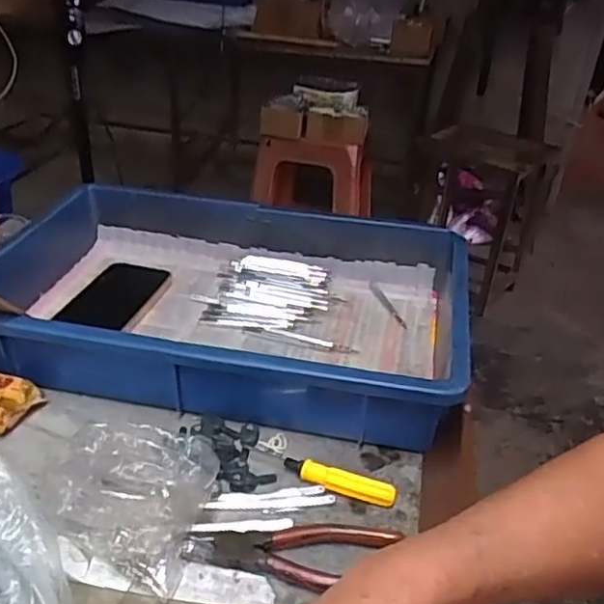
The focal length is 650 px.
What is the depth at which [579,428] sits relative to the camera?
1.451 m

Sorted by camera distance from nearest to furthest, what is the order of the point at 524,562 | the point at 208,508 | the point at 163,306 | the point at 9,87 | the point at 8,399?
the point at 524,562 < the point at 208,508 < the point at 8,399 < the point at 163,306 < the point at 9,87

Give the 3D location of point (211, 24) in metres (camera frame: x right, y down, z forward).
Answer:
(-0.252, -0.772, 1.859)

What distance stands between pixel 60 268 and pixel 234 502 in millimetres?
399

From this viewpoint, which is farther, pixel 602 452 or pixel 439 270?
pixel 439 270

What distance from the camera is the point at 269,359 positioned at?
1.545 ft

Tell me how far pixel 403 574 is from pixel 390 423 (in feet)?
0.657

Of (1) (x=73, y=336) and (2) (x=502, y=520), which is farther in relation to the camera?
(1) (x=73, y=336)

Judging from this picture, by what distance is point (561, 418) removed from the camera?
1.466 metres

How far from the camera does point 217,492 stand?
454 mm

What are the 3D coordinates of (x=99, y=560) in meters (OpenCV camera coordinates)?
(-0.126, 0.161, 0.396)

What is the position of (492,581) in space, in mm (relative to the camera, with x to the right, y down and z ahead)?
(90, 132, 302)

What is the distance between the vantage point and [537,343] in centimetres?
172.2

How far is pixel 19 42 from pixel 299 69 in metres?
0.817

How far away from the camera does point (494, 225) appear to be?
2102 mm

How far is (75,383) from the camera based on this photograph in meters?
0.539

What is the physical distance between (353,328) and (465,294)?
13.5 centimetres

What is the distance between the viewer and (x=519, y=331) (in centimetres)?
175.6

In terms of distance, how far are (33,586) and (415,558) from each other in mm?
214

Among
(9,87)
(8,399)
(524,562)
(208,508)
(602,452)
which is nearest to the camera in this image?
(524,562)

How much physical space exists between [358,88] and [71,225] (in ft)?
3.986

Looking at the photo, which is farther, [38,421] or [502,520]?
[38,421]

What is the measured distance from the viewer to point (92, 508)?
1.229ft
